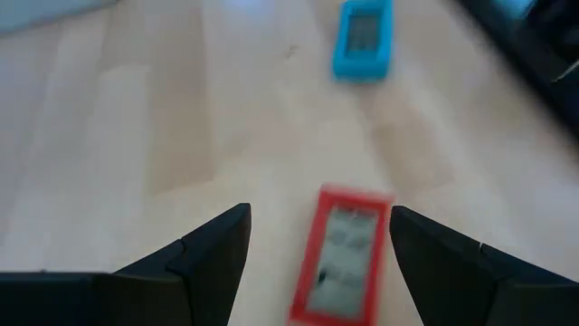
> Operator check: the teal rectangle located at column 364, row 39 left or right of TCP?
right
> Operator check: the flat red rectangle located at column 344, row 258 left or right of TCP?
right
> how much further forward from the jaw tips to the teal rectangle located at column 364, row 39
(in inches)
4.9 inches
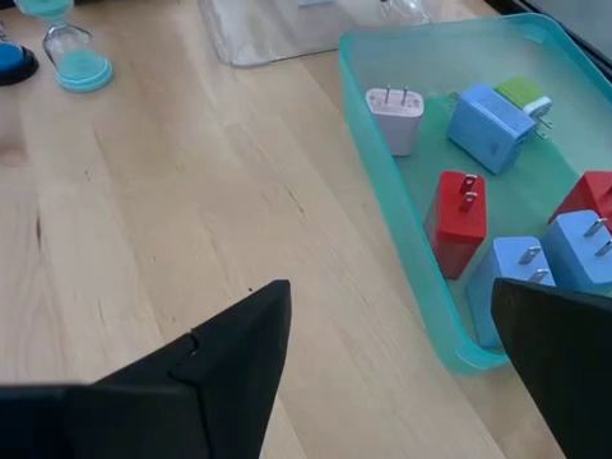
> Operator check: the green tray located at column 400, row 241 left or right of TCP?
right
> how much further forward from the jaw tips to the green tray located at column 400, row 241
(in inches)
6.3 inches
